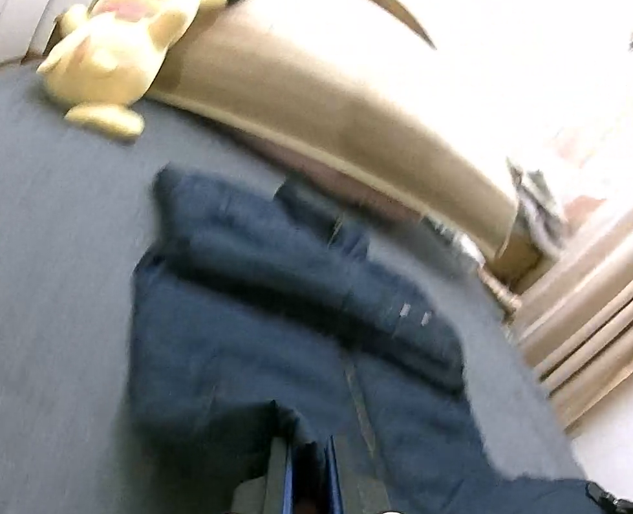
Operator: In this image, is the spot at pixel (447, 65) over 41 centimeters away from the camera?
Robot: yes
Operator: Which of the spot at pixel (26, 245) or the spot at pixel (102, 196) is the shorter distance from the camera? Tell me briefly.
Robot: The spot at pixel (26, 245) is closer to the camera.
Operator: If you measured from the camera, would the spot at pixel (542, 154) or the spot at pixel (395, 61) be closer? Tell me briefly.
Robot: The spot at pixel (395, 61), I think.
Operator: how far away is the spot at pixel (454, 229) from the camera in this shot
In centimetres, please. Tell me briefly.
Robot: Roughly 85.6 centimeters.
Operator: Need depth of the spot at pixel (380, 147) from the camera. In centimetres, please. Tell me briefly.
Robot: 73.5 centimeters.
